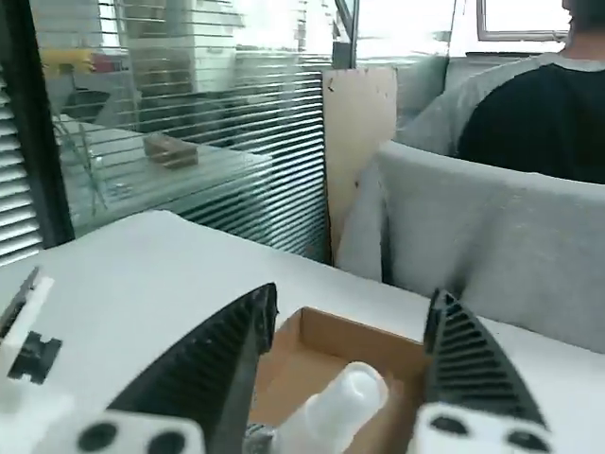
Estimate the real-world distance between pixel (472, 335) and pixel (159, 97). approximately 93 centimetres
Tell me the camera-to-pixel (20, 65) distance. approximately 62 centimetres
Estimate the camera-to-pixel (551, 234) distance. approximately 48 centimetres
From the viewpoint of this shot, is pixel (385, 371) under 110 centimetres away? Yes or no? yes
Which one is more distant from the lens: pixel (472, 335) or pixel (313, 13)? pixel (313, 13)
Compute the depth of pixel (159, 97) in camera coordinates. approximately 90 centimetres
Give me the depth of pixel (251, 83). approximately 113 centimetres
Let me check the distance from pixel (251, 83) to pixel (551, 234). approximately 86 centimetres
